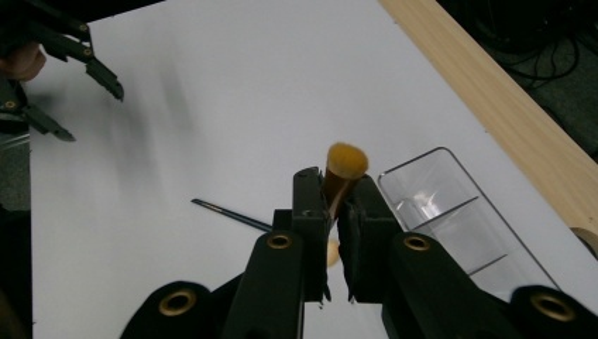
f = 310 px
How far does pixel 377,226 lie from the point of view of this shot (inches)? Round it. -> 3
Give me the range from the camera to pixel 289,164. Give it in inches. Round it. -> 13
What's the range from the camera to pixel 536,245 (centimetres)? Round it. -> 29
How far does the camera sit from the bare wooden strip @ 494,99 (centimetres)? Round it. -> 40
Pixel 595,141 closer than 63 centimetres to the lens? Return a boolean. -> False
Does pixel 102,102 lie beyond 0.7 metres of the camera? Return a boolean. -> False
